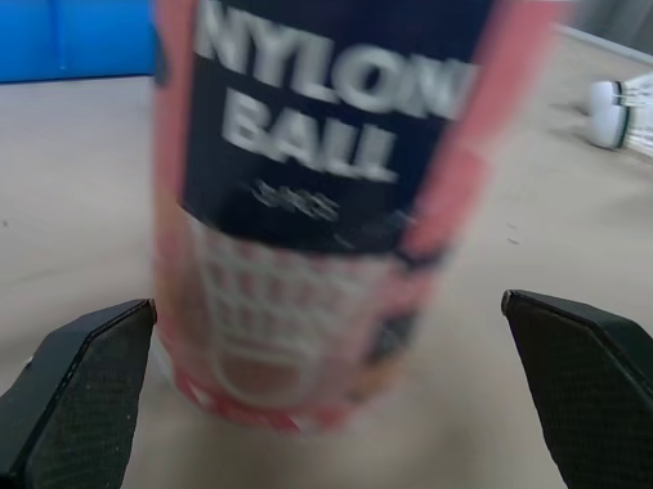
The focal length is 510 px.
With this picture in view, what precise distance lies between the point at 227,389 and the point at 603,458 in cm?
7.4

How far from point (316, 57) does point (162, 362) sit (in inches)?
3.52

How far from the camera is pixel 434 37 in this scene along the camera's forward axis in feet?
0.23

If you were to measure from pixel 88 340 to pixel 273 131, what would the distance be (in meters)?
0.04

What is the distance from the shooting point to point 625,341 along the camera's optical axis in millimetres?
73

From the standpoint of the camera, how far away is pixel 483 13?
0.07 meters

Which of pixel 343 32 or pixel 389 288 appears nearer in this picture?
pixel 343 32

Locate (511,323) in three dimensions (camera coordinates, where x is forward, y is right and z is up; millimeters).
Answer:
(101, 37, -16)

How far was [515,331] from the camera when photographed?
0.10 m

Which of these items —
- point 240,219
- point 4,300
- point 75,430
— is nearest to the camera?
point 75,430

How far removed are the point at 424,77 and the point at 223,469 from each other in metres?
0.09

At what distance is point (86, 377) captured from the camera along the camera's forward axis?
0.223ft

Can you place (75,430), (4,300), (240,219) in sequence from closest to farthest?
(75,430)
(240,219)
(4,300)

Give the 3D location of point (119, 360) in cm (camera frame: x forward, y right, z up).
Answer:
(7.9, -3.4, -1.9)

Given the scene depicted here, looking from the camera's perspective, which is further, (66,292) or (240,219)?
(66,292)

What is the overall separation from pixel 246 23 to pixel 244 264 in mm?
40

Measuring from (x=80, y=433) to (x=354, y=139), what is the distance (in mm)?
57

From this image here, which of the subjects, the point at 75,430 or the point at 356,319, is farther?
the point at 356,319

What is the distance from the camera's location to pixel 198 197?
89 mm

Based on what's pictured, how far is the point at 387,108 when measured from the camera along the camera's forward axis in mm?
74

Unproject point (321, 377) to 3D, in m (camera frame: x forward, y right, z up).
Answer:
(0.110, -0.001, -0.029)

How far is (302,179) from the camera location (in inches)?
3.17

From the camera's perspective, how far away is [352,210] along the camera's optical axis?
84 mm
